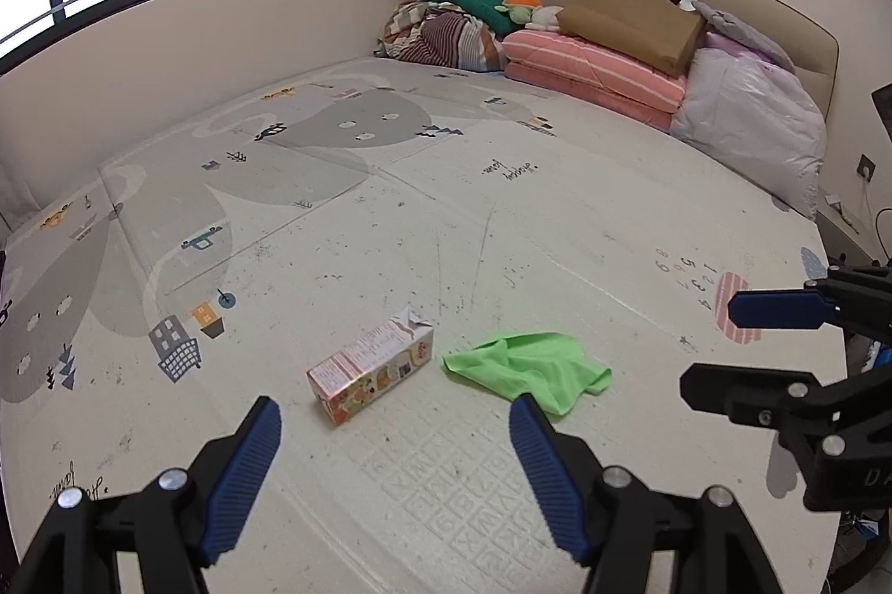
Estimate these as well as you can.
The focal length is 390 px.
(1) Tell me the actual length of the small carton at (371, 371).
[1] 4 centimeters [2] 21 centimeters [3] 7 centimeters [4] 12 centimeters
Solution: 4
(2) I need to know which is nearer the camera, the play mat at (456, 525) or the crumpled green cloth at (529, 373).
[1] the play mat [2] the crumpled green cloth
Solution: 1
